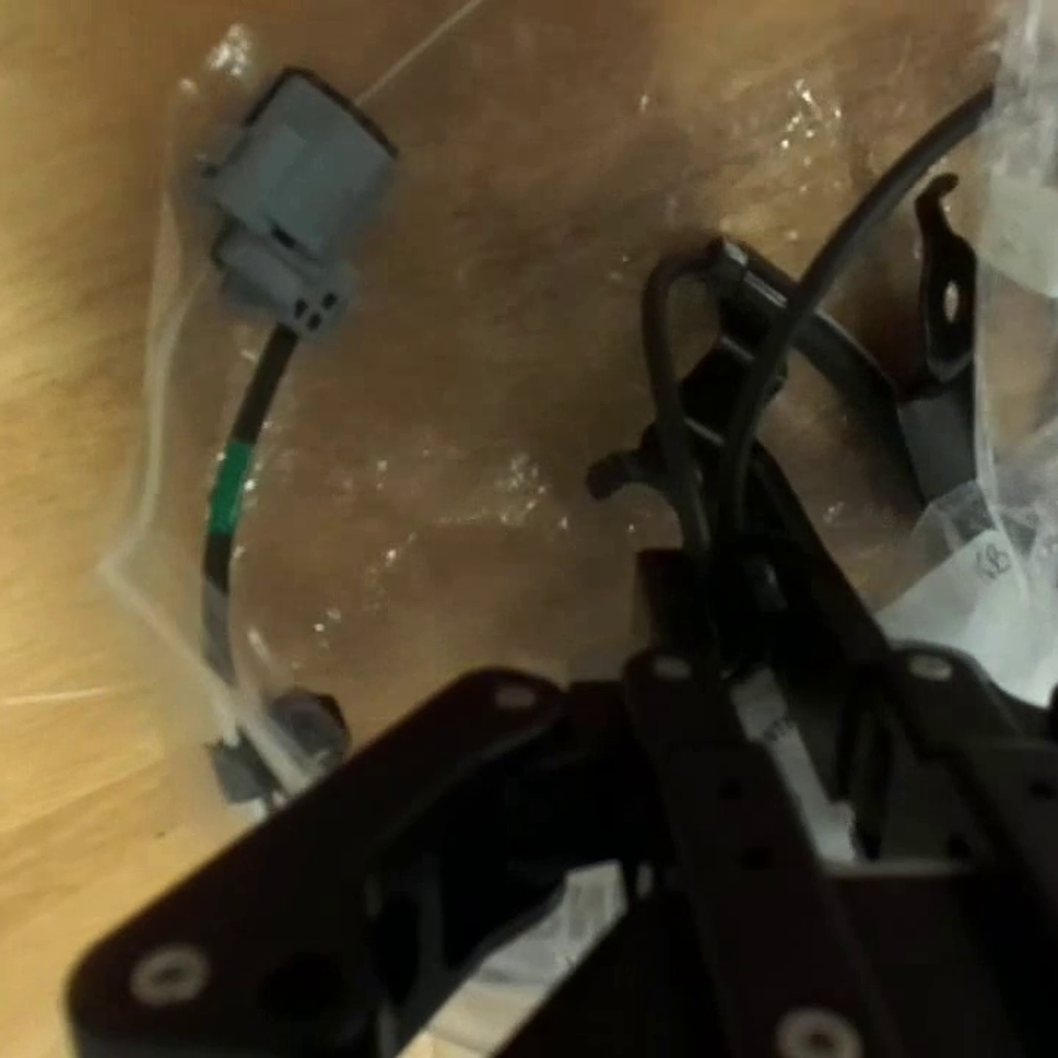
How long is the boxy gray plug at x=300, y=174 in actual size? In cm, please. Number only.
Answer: 4
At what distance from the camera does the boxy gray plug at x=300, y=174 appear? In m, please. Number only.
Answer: 0.16
